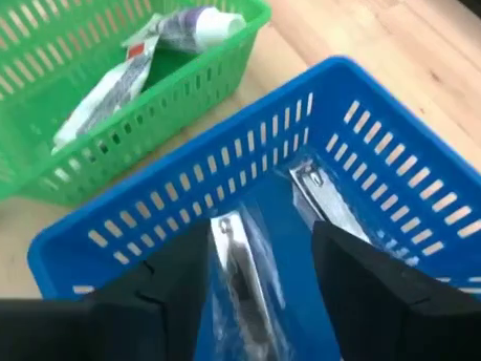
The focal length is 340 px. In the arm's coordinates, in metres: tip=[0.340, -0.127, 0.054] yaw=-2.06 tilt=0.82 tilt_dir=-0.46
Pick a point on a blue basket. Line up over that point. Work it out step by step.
Blue basket: pixel (421, 198)
Where the gripper would land: (262, 267)
Offset right in the picture: about 0.070 m
Offset up in the picture: about 0.025 m
Picture right, in the arm's axes = (cos(yaw), sin(yaw)) = (cos(-2.06), sin(-2.06)) = (-0.470, -0.883)
Picture up, in the arm's axes = (-sin(yaw), cos(yaw)) = (0.883, -0.470)
Move = offset right * picture right + offset up * picture up = 0.070 * (-0.470, -0.883) + 0.025 * (0.883, -0.470) = (-0.011, -0.074) m
Goal = tip + move = (0.340, -0.127) + (-0.011, -0.074) = (0.329, -0.201) m
Length of the move = sqrt((-0.011)^2 + (-0.074)^2) = 0.075 m
Lined up before moving (within 0.02 m)? 0.075 >= 0.02, so no
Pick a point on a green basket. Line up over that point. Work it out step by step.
Green basket: pixel (6, 61)
Where the gripper would land: (262, 267)
Offset right in the picture: about -0.144 m
Offset up in the picture: about 0.113 m
Picture right, in the arm's axes = (cos(yaw), sin(yaw)) = (cos(-2.06), sin(-2.06)) = (-0.470, -0.883)
Picture up, in the arm's axes = (-sin(yaw), cos(yaw)) = (0.883, -0.470)
Move = offset right * picture right + offset up * picture up = -0.144 * (-0.470, -0.883) + 0.113 * (0.883, -0.470) = (0.167, 0.074) m
Goal = tip + move = (0.340, -0.127) + (0.167, 0.074) = (0.507, -0.053) m
Length of the move = sqrt(0.167^2 + 0.074^2) = 0.183 m
Lined up before moving (within 0.02 m)? 0.183 >= 0.02, so no
